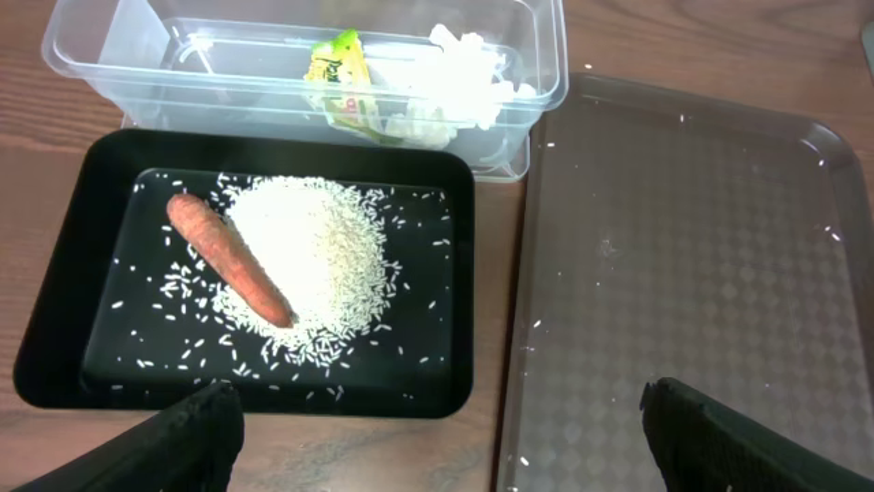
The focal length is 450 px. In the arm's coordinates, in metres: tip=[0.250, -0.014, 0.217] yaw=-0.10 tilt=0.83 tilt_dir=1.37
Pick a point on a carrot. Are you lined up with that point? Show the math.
Carrot: at (195, 220)
Spot straight below the gripper: (401, 411)
Offset right in the picture: about -0.149 m
Offset up in the picture: about 0.124 m
Picture right, in the arm's axes = (cos(yaw), sin(yaw)) = (cos(-0.10), sin(-0.10)) = (0.995, -0.100)
Picture up, in the arm's axes = (-sin(yaw), cos(yaw)) = (0.100, 0.995)
Move = offset right * picture right + offset up * picture up = -0.149 * (0.995, -0.100) + 0.124 * (0.100, 0.995) = (-0.136, 0.138) m
Target = tip + move = (0.250, -0.014) + (-0.136, 0.138) = (0.114, 0.124) m
Length of the move = sqrt((-0.136)^2 + 0.138^2) = 0.194 m
Lined up (within 0.02 m)? 0.194 >= 0.02, so no
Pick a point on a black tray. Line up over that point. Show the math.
Black tray: at (86, 342)
Spot straight below the gripper: (401, 411)
Offset right in the picture: about -0.215 m
Offset up in the picture: about 0.042 m
Picture right, in the arm's axes = (cos(yaw), sin(yaw)) = (cos(-0.10), sin(-0.10)) = (0.995, -0.100)
Picture up, in the arm's axes = (-sin(yaw), cos(yaw)) = (0.100, 0.995)
Move = offset right * picture right + offset up * picture up = -0.215 * (0.995, -0.100) + 0.042 * (0.100, 0.995) = (-0.210, 0.063) m
Target = tip + move = (0.250, -0.014) + (-0.210, 0.063) = (0.040, 0.049) m
Length of the move = sqrt((-0.210)^2 + 0.063^2) = 0.219 m
Lined up to begin with (within 0.02 m)? 0.219 >= 0.02, so no
